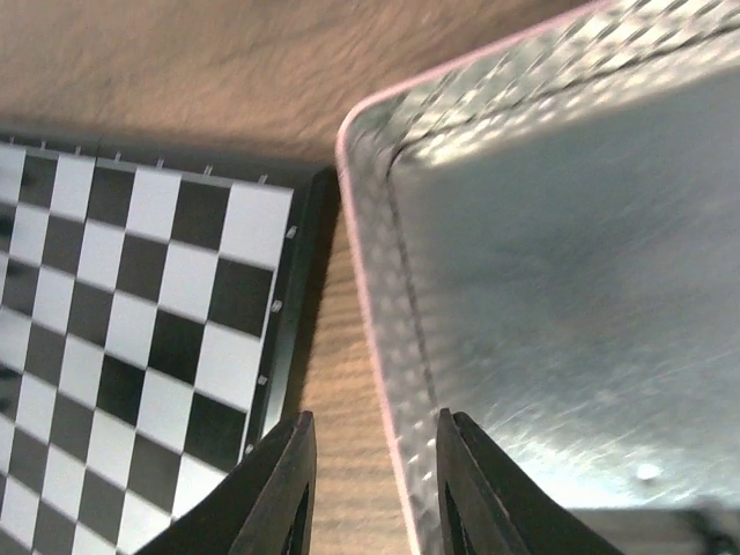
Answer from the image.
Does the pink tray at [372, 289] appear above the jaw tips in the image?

Yes.

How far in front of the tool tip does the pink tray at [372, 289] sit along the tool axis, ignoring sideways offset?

Estimated 56 mm.

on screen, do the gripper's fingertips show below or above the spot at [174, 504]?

The gripper's fingertips appear above the spot at [174, 504] in the shot.

